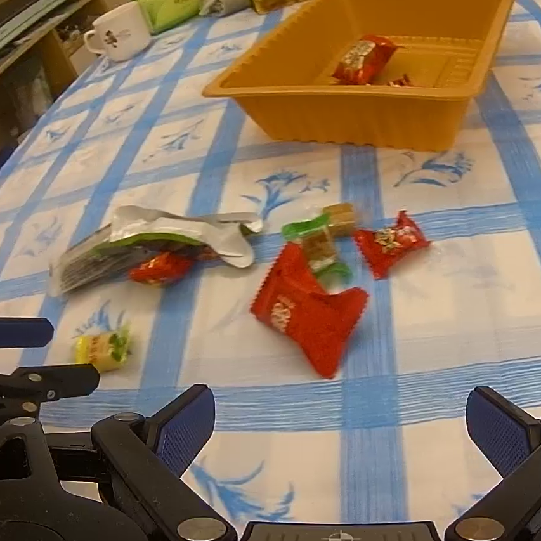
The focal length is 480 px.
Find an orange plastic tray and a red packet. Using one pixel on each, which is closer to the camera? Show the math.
Orange plastic tray: at (444, 27), depth ≈ 46.0 cm
Red packet: at (389, 245), depth ≈ 26.8 cm
Depths: 26.8 < 46.0
Answer: red packet
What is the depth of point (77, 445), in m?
0.078
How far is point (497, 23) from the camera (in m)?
0.336
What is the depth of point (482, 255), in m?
0.270
